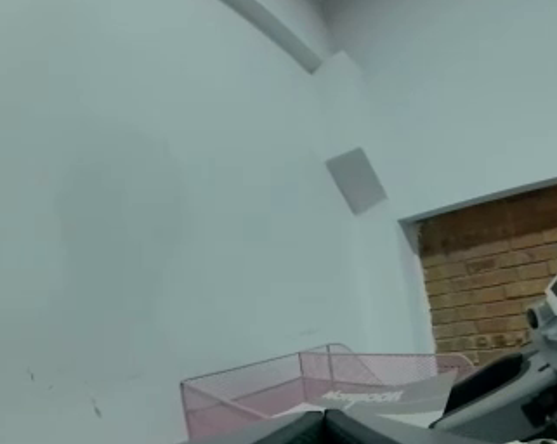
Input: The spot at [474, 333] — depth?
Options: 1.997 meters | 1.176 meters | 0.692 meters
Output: 0.692 meters
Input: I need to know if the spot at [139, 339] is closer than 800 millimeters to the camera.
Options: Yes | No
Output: Yes
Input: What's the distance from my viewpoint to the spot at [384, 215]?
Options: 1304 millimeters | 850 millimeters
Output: 850 millimeters
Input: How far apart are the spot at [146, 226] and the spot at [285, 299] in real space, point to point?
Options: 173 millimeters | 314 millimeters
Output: 314 millimeters
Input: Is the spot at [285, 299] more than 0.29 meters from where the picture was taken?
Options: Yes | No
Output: Yes
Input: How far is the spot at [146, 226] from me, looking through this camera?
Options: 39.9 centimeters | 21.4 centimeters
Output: 39.9 centimeters
